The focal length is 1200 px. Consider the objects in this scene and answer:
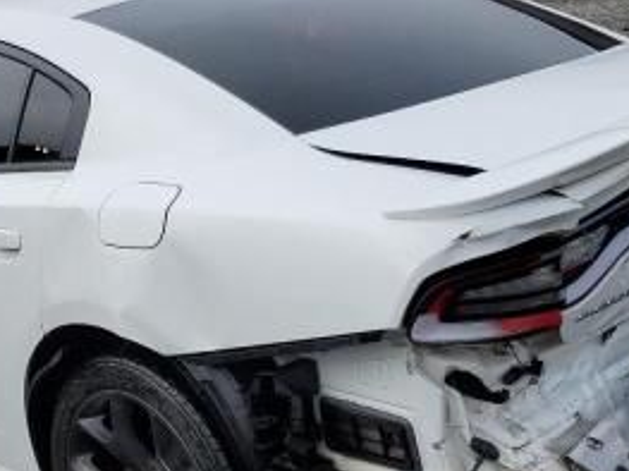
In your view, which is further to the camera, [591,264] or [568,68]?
[568,68]

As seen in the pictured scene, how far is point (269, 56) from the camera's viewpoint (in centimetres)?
310

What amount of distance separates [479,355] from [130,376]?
0.86 metres

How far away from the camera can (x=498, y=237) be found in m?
2.20

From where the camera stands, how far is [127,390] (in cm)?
278

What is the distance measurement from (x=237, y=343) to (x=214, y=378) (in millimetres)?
157

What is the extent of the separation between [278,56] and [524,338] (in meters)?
1.12

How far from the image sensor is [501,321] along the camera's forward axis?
228 cm

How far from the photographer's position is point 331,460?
2.57 meters

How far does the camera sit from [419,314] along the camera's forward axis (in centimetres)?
227

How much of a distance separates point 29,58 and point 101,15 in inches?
9.4

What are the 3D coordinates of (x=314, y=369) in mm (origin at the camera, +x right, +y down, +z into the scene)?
(0, 280, 2497)

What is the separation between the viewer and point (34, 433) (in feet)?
10.3

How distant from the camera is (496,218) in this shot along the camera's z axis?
2200 millimetres

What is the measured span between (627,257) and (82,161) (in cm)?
128

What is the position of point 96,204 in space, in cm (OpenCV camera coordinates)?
(-51, -7, 277)

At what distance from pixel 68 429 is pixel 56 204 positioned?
0.58 metres

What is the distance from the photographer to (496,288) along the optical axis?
2293 mm

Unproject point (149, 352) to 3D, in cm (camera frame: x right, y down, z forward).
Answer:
(-38, 27, 276)
